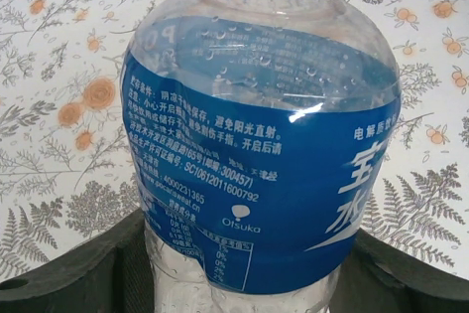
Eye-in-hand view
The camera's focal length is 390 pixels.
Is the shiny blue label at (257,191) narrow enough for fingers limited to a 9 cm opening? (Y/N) Y.
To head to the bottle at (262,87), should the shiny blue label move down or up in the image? Up.
